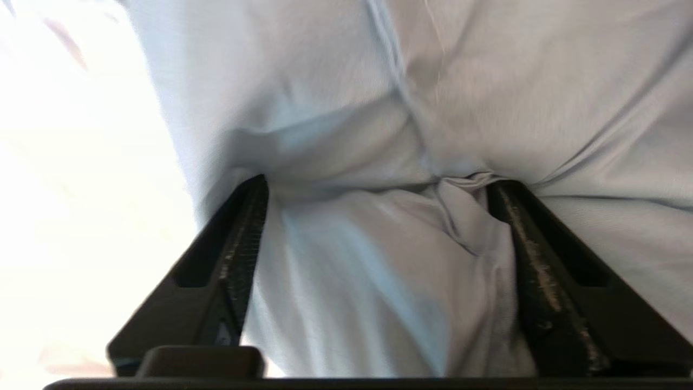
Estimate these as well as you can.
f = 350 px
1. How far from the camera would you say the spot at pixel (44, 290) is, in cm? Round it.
42 cm
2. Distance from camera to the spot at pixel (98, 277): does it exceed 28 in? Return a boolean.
false
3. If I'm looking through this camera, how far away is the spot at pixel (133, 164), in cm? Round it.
40 cm
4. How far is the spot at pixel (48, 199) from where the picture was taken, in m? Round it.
0.42 m
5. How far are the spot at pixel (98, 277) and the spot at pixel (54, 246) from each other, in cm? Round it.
7 cm
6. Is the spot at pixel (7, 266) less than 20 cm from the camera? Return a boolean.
false
